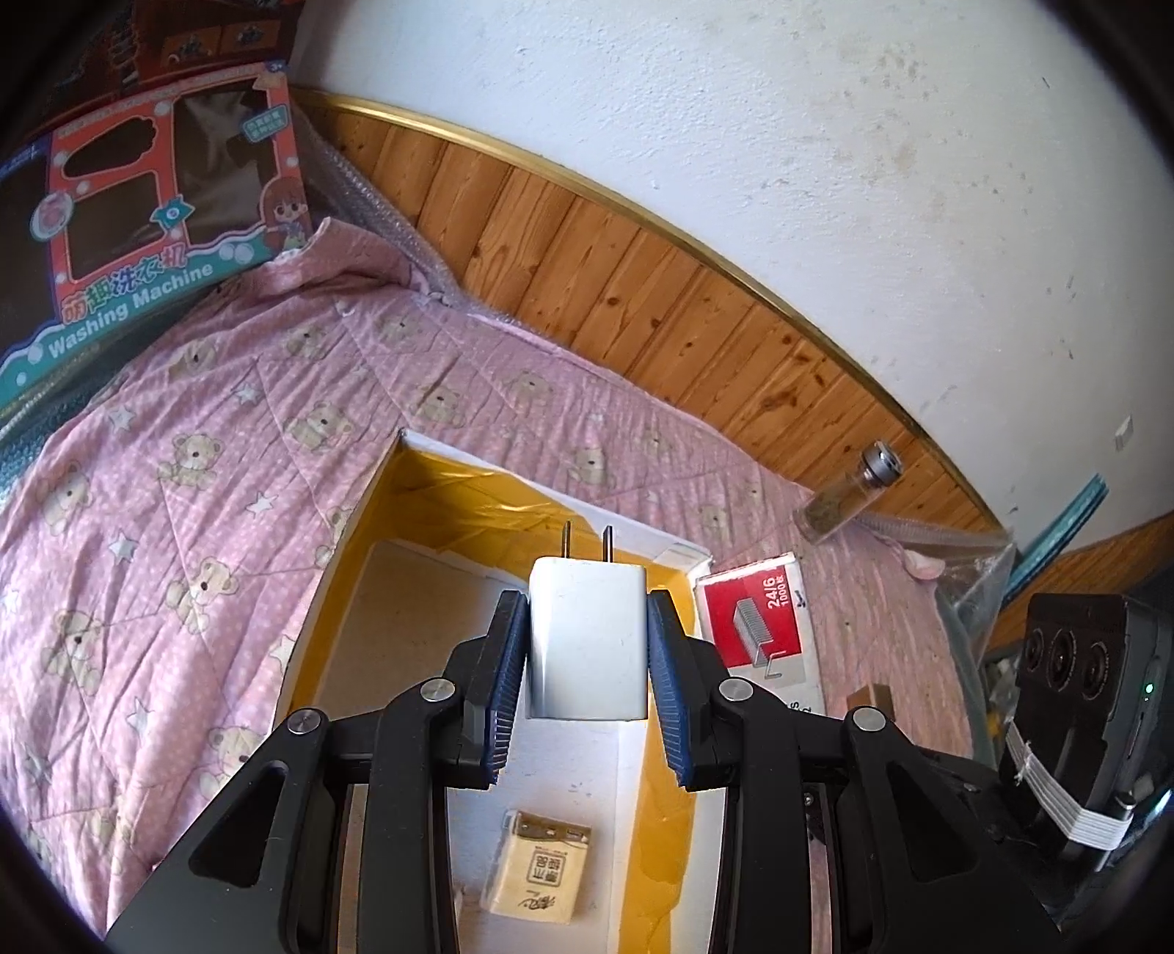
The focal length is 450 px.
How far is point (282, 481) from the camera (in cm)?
30.5
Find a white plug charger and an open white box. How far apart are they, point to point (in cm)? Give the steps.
White plug charger: at (588, 639), depth ~ 10.8 cm
Open white box: at (412, 456), depth ~ 25.2 cm
Offset in the image plane ~ 11.5 cm
Depth offset = 25.2 - 10.8 = 14.4 cm
Total distance = sqrt(offset in the image plane**2 + depth offset**2) = sqrt(11.5**2 + 14.4**2) = 18.4 cm
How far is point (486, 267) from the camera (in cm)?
55.5
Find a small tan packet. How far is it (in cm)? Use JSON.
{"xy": [540, 874], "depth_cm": 19.7}
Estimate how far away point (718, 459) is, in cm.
64.4
